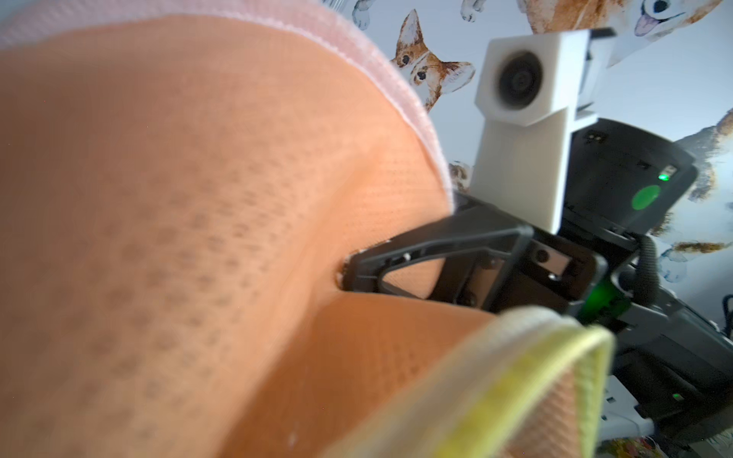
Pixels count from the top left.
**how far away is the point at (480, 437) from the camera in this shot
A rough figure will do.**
5cm.

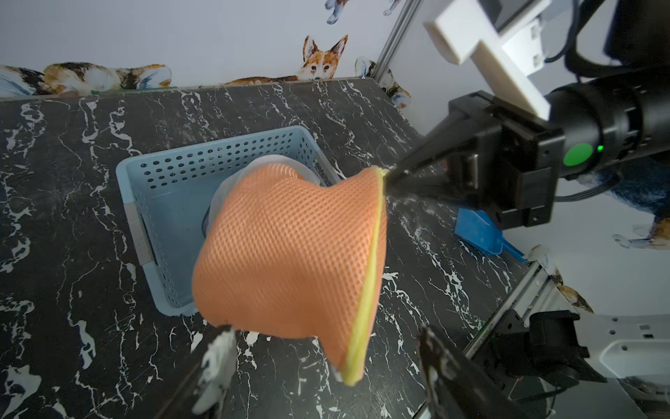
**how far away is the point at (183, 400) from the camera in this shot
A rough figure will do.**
6cm.

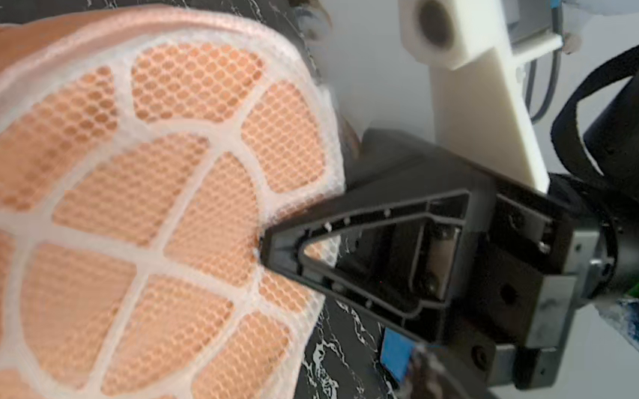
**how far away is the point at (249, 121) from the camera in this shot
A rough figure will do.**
17cm.

